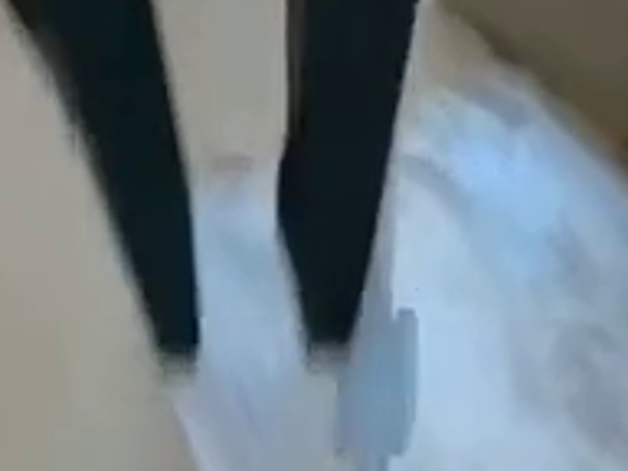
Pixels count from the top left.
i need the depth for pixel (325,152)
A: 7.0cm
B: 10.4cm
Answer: B: 10.4cm
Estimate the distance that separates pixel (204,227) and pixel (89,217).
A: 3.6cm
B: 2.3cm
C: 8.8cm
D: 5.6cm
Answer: A: 3.6cm
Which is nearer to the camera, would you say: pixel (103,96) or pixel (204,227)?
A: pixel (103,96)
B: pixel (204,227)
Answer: A: pixel (103,96)
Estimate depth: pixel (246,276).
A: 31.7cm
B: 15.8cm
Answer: A: 31.7cm
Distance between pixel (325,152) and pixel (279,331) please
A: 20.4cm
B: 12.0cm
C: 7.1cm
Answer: A: 20.4cm
